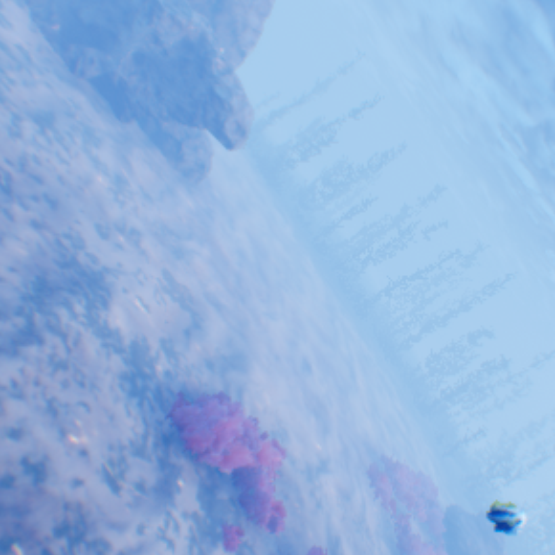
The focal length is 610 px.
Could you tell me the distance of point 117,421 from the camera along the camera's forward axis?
8.79m

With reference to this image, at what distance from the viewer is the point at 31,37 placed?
15.1m

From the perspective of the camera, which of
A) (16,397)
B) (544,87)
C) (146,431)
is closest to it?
(16,397)

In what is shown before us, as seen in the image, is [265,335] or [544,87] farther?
[544,87]

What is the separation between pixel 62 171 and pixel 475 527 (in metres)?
17.1

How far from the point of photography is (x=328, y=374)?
66.4 feet

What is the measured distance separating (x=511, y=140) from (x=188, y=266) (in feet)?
81.8

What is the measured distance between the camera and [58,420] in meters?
7.85

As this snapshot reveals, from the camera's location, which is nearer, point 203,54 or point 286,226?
point 203,54

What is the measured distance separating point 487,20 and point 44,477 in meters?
25.4

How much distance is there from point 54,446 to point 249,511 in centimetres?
394

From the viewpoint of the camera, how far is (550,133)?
26006mm

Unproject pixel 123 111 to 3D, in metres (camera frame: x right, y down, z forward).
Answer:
(-3.76, -4.26, 16.99)

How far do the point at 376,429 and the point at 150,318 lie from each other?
488 inches

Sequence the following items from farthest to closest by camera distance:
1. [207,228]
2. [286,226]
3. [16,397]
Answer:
[286,226], [207,228], [16,397]

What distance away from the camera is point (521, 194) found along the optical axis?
3861cm

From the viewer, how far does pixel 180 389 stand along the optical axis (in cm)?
1085

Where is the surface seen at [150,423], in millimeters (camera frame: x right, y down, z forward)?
(-1738, 2137, 9420)

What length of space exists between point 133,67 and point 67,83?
1.95 metres

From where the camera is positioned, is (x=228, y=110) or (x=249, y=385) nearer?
(x=249, y=385)

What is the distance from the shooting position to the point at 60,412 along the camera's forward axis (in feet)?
26.1

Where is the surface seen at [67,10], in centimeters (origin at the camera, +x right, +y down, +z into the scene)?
(-499, -665, 1671)

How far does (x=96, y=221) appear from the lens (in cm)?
1213
